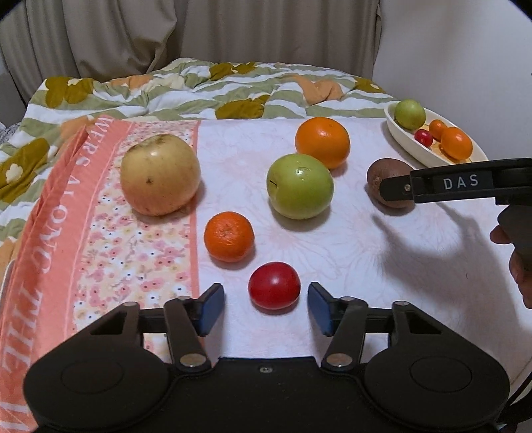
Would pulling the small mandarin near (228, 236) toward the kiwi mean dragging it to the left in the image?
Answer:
no
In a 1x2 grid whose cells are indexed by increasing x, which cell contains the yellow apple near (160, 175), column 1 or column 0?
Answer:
column 0
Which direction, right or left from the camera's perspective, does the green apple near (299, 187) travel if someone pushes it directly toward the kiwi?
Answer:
right
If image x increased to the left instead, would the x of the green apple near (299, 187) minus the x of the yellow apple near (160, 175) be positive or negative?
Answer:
negative
